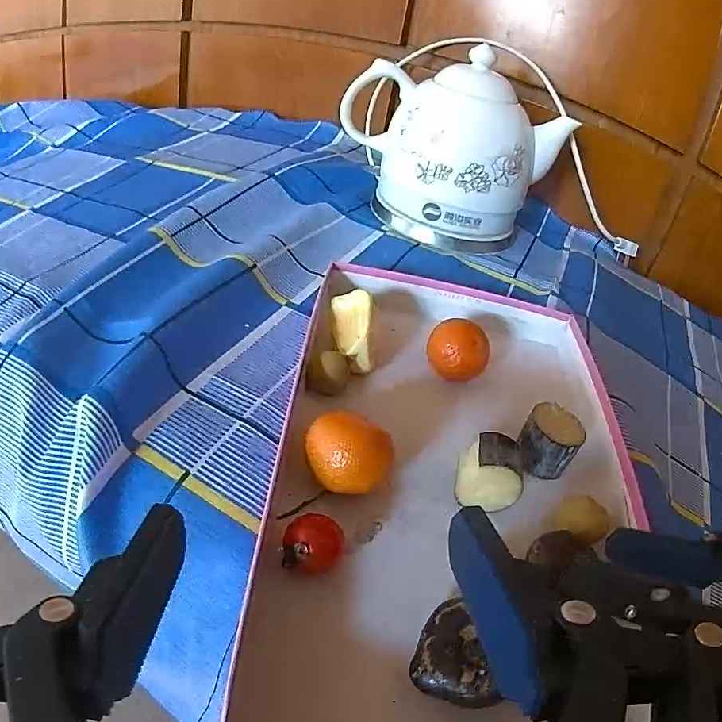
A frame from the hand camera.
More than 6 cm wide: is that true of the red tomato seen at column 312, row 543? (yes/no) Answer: No
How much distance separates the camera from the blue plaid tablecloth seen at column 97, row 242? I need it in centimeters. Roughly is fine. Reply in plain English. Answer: The blue plaid tablecloth seen at column 97, row 242 is at a depth of 38 cm.
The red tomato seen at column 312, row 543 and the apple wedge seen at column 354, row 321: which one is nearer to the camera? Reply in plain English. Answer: Checking the red tomato seen at column 312, row 543 against the apple wedge seen at column 354, row 321, the one with less depth is the red tomato.
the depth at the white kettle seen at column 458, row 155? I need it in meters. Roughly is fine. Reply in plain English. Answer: The white kettle seen at column 458, row 155 sits 0.38 m from the camera.
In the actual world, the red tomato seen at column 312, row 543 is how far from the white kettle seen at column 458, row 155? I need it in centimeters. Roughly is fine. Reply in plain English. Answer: The red tomato seen at column 312, row 543 and the white kettle seen at column 458, row 155 sit about 35 cm from each other.
